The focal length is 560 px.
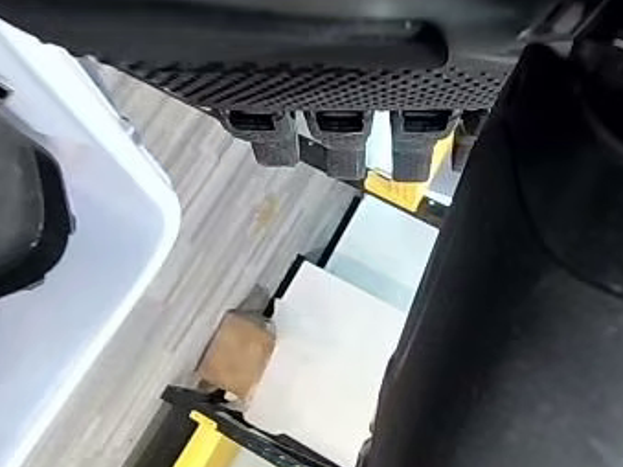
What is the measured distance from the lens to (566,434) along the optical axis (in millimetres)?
62

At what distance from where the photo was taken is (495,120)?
0.062 m

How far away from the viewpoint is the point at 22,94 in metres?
0.321

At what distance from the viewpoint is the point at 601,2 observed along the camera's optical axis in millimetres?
53

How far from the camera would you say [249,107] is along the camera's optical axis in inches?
4.26

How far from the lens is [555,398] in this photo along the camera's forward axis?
61mm

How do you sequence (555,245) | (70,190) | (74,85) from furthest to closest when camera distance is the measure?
(70,190) → (74,85) → (555,245)

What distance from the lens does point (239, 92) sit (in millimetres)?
101

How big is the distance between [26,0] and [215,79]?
0.108ft

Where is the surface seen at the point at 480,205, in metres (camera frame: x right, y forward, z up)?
(0.020, 0.063, 0.003)

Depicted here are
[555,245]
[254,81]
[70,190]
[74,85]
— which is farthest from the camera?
[70,190]

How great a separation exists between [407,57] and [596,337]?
0.040m

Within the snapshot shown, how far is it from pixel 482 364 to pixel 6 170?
37.7 cm

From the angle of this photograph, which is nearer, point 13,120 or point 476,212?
point 476,212

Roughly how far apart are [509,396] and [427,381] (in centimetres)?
1.2

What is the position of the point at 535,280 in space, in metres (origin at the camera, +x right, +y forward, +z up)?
(0.025, 0.058, -0.005)

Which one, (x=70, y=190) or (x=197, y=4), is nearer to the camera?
(x=197, y=4)

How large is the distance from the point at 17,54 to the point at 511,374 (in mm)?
286

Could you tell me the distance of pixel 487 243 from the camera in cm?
6.2

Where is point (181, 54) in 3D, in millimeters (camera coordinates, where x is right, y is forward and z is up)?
(-16, 74, 23)

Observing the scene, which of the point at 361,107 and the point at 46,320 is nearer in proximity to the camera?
the point at 361,107

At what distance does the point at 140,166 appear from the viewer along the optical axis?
0.396 m

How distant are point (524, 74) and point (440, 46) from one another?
0.011 m
